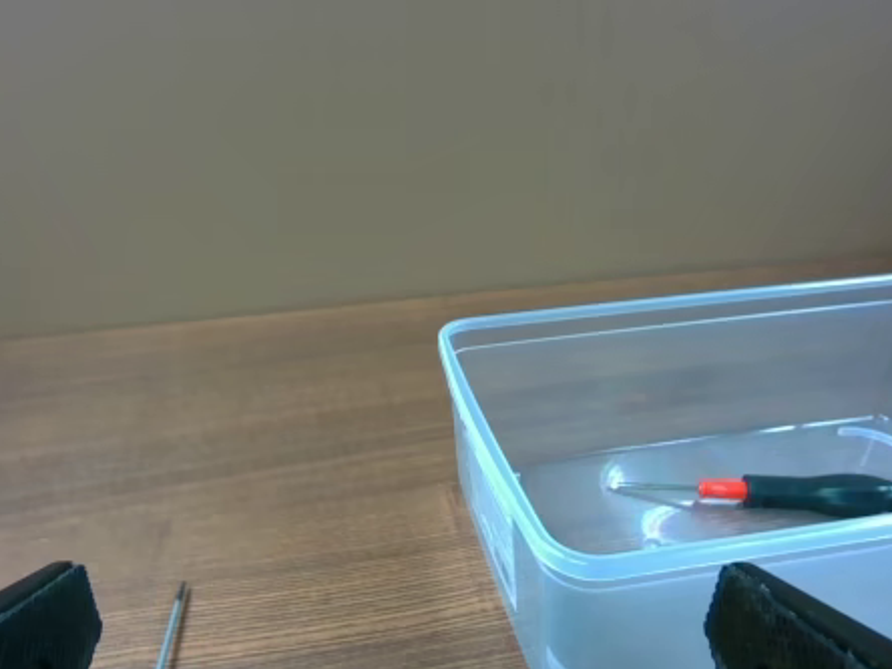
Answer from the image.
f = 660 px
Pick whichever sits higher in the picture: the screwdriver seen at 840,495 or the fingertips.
The screwdriver seen at 840,495 is higher in the picture.
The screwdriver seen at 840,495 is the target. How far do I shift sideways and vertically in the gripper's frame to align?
To line the gripper up with the screwdriver seen at 840,495 in its own frame, it should move 22.7 cm right and 13.9 cm down.
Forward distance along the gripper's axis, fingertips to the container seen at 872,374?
Roughly 28.1 cm ahead of the tips.
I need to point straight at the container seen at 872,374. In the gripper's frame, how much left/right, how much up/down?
The sideways and vertical offset from the gripper's axis to the container seen at 872,374 is 28.4 cm right and 10.7 cm down.
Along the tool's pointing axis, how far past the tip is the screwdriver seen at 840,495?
20.4 cm along the approach axis.
